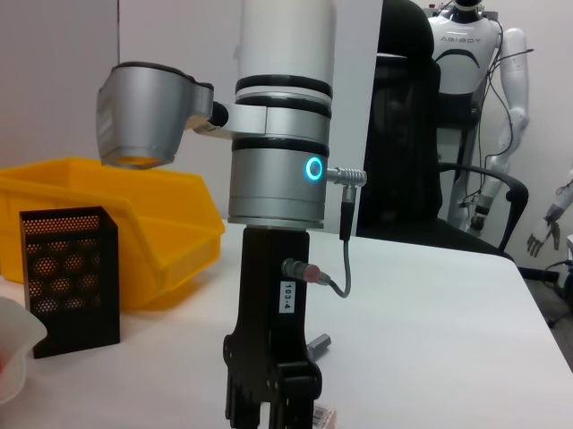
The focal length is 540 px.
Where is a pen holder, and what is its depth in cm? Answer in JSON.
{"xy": [68, 243], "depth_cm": 44.4}
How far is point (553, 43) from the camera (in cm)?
246.5
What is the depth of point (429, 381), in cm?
46.6
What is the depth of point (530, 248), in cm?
254.4
